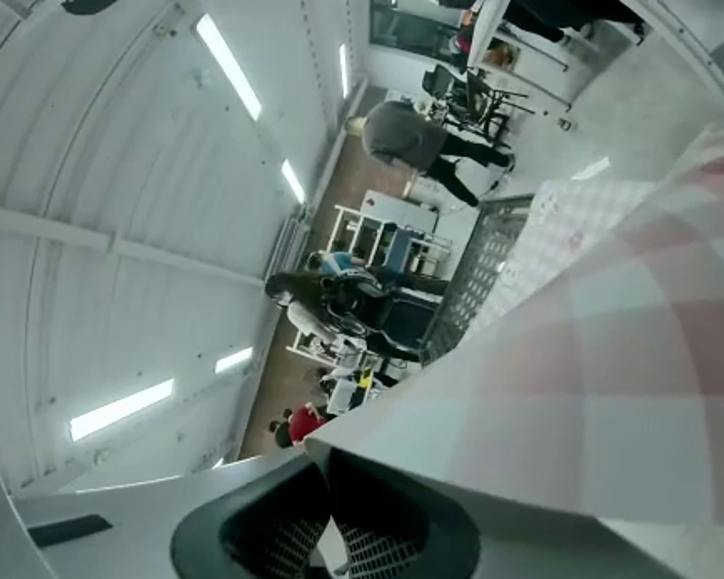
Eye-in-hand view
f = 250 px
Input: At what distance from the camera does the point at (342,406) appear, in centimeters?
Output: It's roughly 259.5 centimeters from the lens.
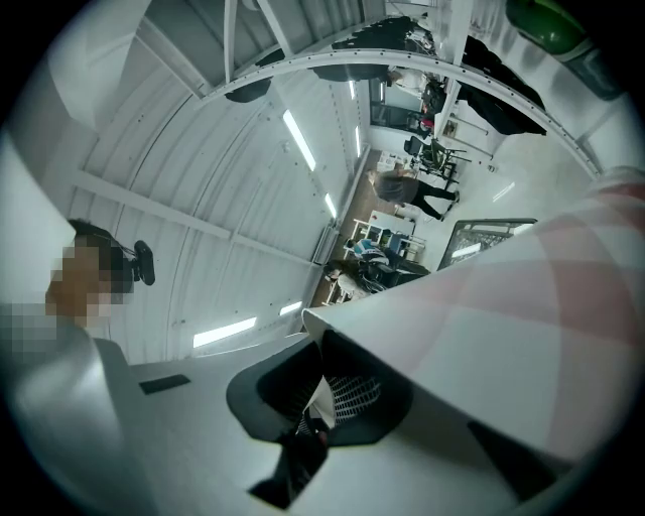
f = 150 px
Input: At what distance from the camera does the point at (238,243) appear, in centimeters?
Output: It's roughly 218.2 centimeters from the lens.
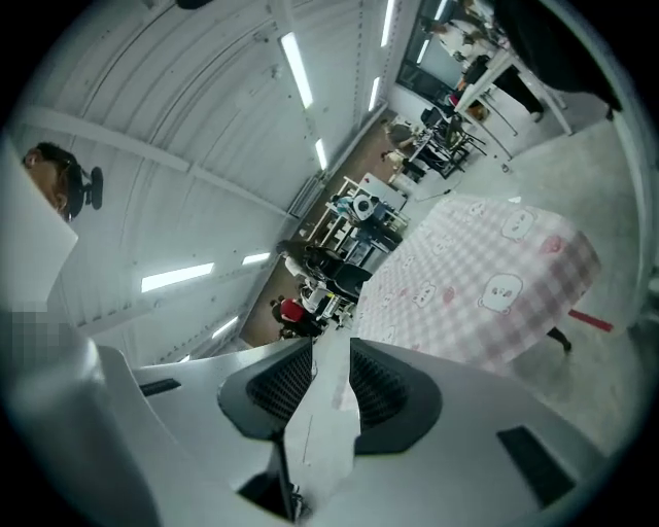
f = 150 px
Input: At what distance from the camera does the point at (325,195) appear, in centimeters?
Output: It's roughly 494.0 centimeters from the lens.
